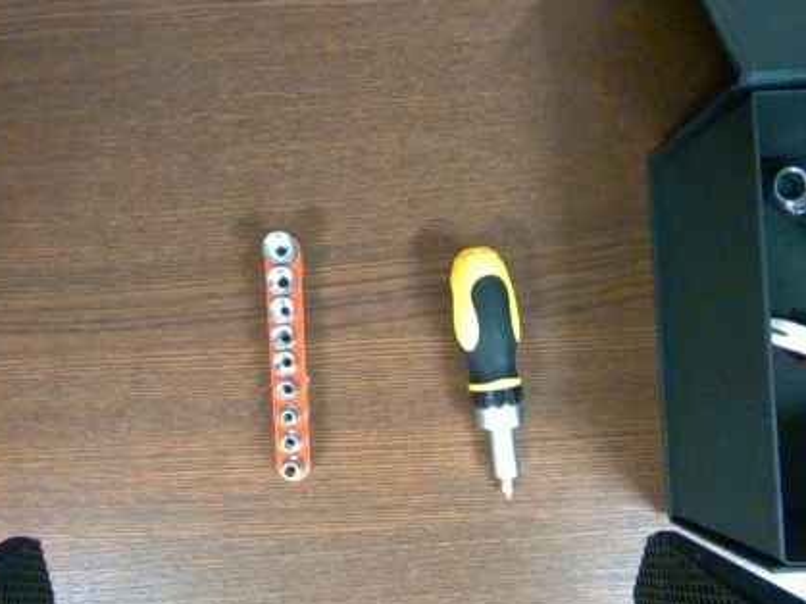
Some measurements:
Looking at the image, does the wrench sit to the right of the end effector? (Y/N)
Y
Should the end effector go left or right so it's aligned with the screwdriver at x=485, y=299? Answer in a sentence.
I'd say right.
Along the approach axis, how far is the wrench ahead of the jaws? No need to be exact. Tell me briefly.
Around 0.23 meters to go.
